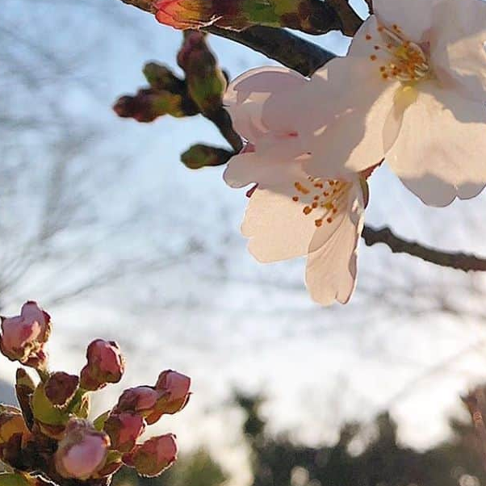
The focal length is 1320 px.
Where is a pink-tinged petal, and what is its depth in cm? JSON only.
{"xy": [443, 146], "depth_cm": 16.6}
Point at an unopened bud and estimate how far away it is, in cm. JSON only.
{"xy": [211, 10], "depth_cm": 16.9}
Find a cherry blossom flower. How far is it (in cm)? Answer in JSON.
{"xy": [410, 79], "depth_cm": 17.2}
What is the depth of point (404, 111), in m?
0.172
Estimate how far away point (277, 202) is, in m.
0.186
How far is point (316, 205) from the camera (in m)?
0.184
